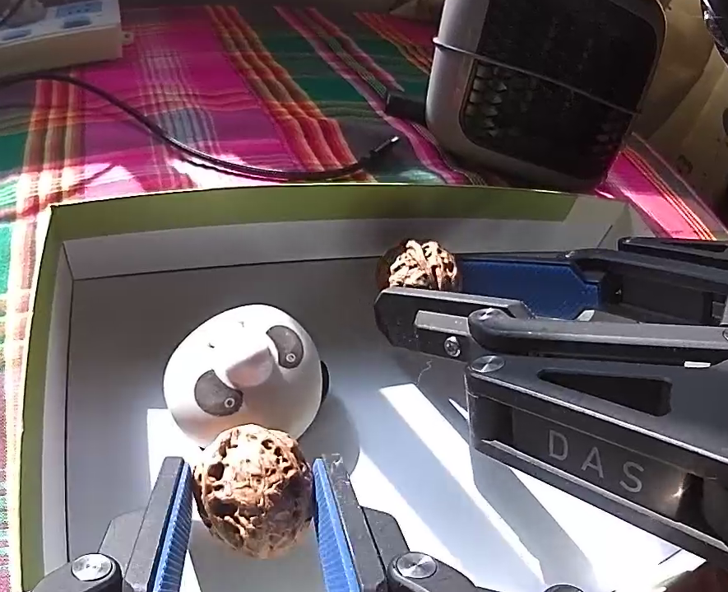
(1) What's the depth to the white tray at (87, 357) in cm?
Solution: 13.5 centimetres
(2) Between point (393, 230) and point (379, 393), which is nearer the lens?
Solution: point (379, 393)
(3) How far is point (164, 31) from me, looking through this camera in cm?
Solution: 32.0 centimetres
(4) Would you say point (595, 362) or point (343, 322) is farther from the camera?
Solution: point (343, 322)
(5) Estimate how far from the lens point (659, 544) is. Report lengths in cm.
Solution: 14.5 centimetres
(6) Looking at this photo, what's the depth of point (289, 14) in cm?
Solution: 39.0 centimetres
